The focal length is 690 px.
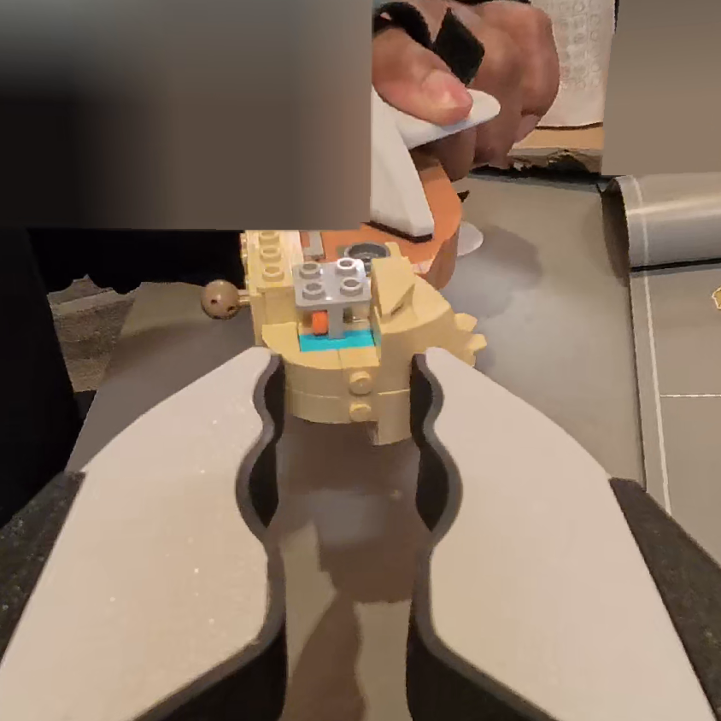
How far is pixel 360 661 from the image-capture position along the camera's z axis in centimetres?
20.5

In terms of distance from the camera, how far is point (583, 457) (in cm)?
9.8

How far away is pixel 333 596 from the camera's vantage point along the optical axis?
0.227 metres

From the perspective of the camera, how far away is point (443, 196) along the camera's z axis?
0.671 ft

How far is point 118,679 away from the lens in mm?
65

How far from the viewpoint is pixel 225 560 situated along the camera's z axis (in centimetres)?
7.9

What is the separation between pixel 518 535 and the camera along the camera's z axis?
0.084m
